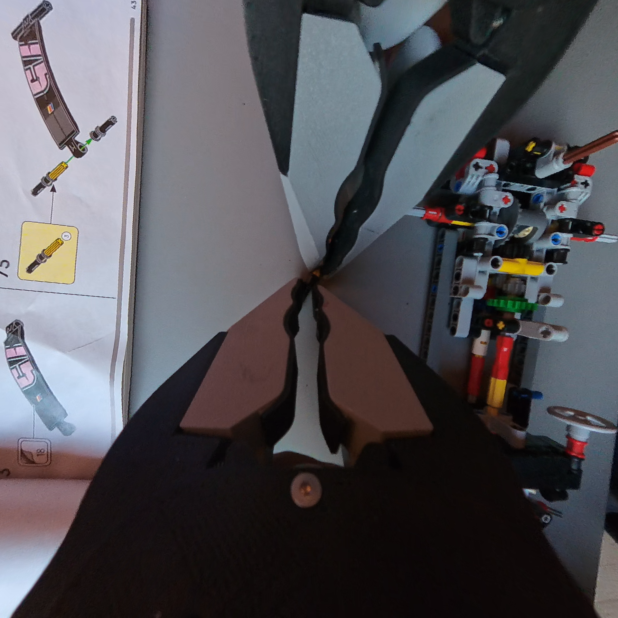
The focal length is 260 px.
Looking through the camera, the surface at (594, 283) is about 174 mm away.
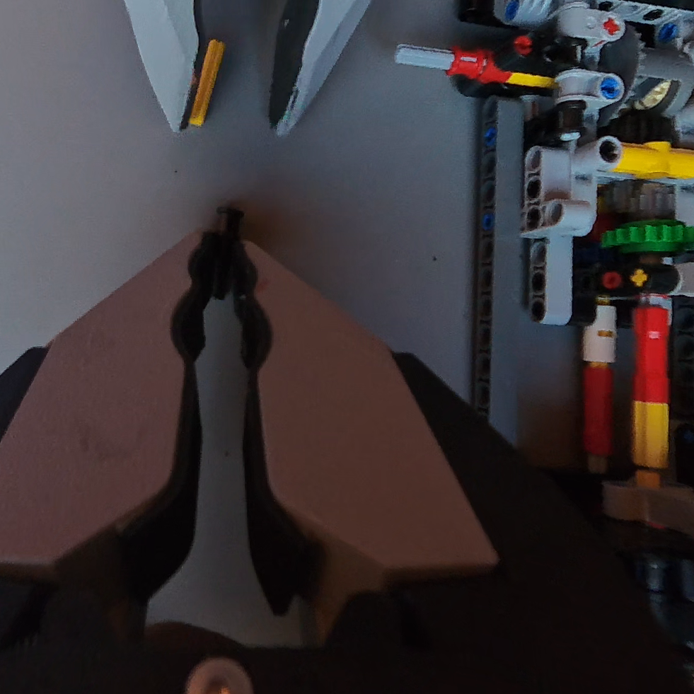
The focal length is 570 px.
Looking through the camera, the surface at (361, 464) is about 80 mm away.
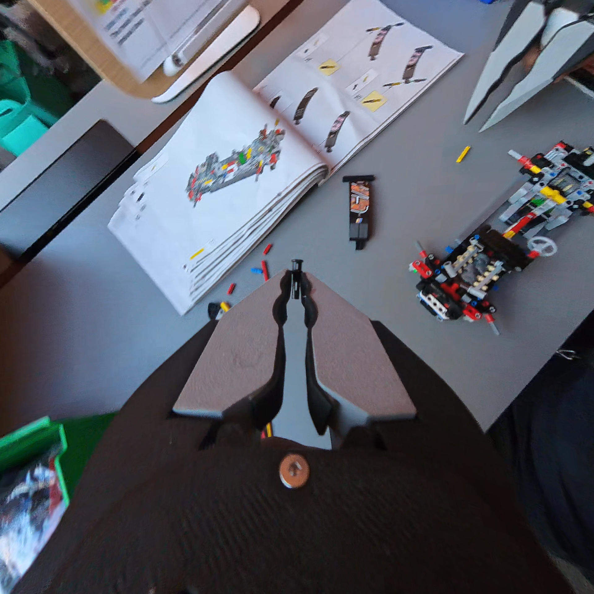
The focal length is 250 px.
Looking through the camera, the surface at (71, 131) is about 414 mm away.
